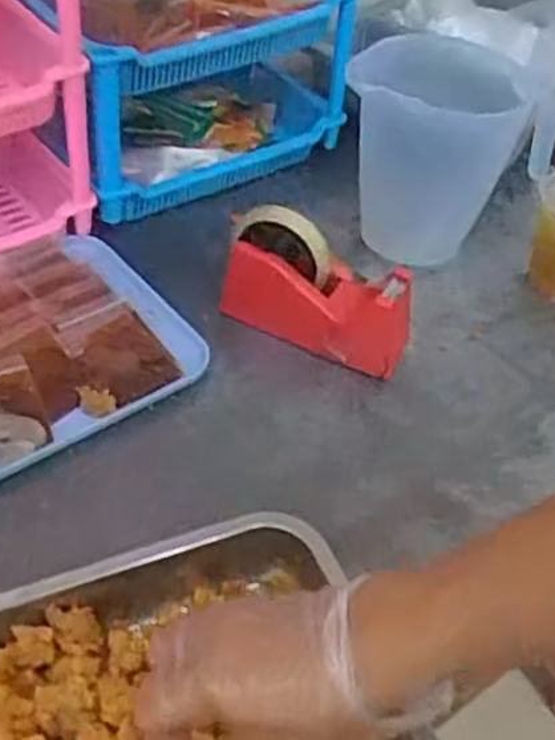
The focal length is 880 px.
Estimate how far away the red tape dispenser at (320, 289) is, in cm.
74.0
